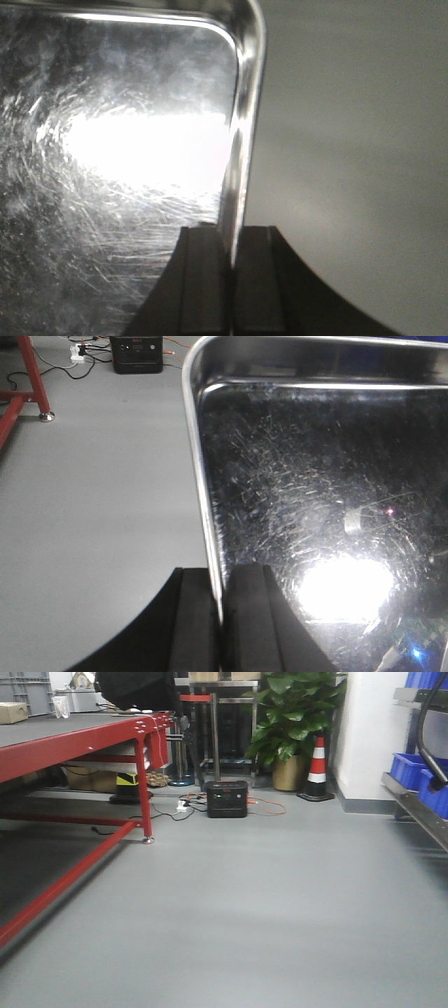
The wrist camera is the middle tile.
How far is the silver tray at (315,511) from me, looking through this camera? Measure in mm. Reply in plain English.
Seen from the camera, the silver tray at (315,511) lies at a depth of 167 mm.
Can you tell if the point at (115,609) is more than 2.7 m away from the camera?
Nope.
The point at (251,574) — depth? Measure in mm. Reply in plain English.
Relative to the camera, the point at (251,574) sits at a depth of 109 mm.
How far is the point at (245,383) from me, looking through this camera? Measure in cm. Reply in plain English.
The point at (245,383) sits 20.9 cm from the camera.
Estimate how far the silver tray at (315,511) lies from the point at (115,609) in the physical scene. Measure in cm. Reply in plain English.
The silver tray at (315,511) lies at a distance from the point at (115,609) of about 117.7 cm.
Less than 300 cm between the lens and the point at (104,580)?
Yep.
